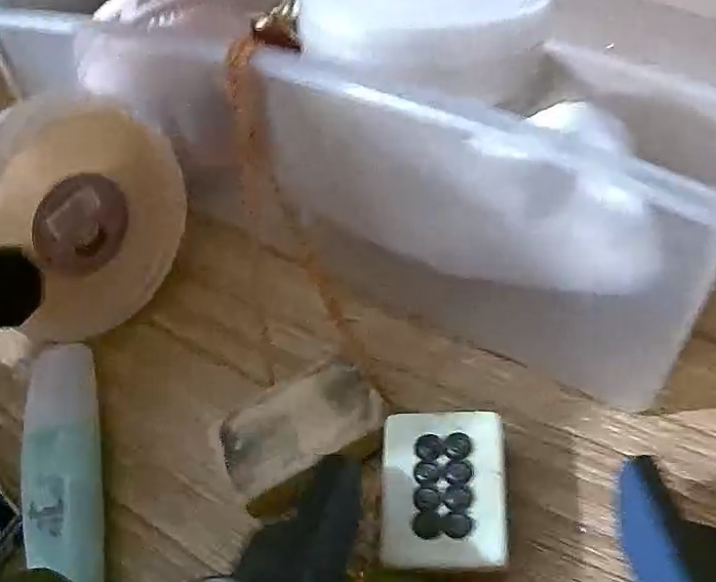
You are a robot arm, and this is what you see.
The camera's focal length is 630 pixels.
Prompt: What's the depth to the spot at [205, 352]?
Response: Approximately 17.2 cm

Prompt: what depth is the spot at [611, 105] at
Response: Approximately 20.9 cm

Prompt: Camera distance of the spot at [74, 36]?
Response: Approximately 15.9 cm

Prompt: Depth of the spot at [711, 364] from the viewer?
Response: Approximately 14.0 cm

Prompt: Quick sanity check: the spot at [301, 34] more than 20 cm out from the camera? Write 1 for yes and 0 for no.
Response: 0

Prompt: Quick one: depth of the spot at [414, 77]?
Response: Approximately 13.7 cm

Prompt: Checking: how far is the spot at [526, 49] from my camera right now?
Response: Approximately 14.2 cm

